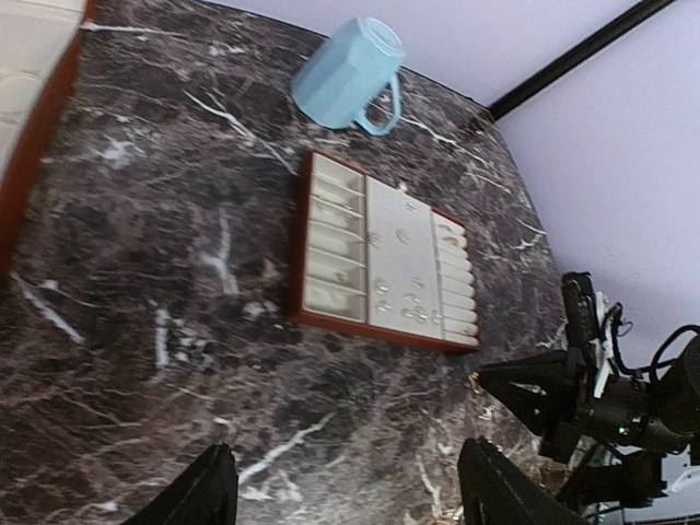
Query: checking depth order, the spot at pixel <584, 429> or the spot at pixel <629, 66> nearer the camera?
Result: The spot at pixel <584, 429>.
Query: Compute the depth of the spot at pixel <442, 431> in camera coordinates.
Result: Approximately 32.5 cm.
Query: Depth to the spot at pixel <55, 106>, please.
Result: Approximately 19.8 cm.
